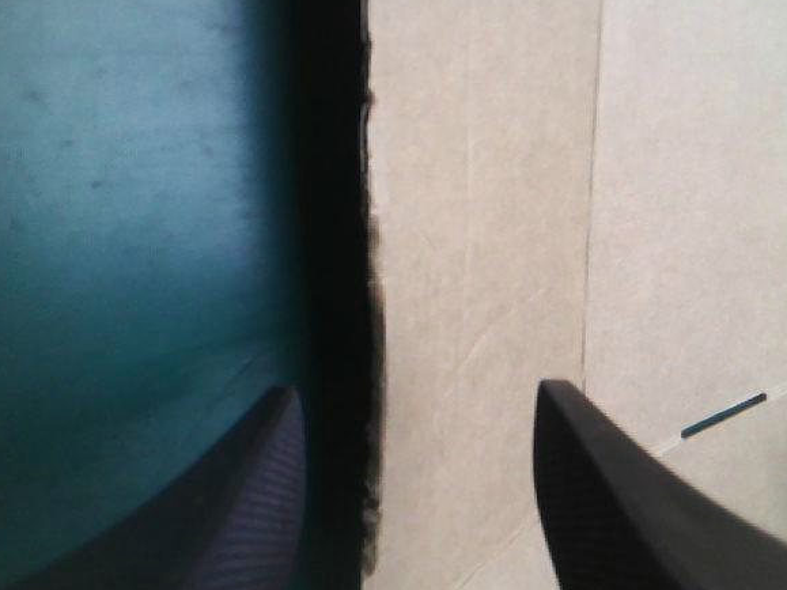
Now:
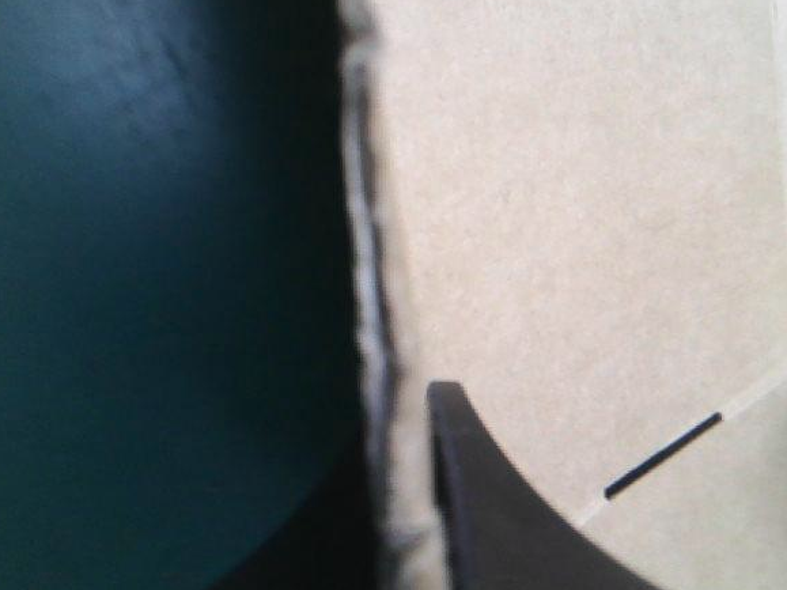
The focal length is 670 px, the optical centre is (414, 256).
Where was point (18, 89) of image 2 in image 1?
out of view
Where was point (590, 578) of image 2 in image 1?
on the gripper
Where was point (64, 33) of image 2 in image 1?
out of view
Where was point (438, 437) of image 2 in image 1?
on the gripper
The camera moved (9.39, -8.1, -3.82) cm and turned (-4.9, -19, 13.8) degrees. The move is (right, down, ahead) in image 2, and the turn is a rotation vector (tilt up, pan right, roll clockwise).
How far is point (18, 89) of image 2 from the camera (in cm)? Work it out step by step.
Match in image 1: out of view, so can't triangulate
Estimated depth: about 17.1 cm
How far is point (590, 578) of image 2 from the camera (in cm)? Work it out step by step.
Match in image 1: it moves with the camera, so can't triangulate
Estimated depth: about 6.3 cm
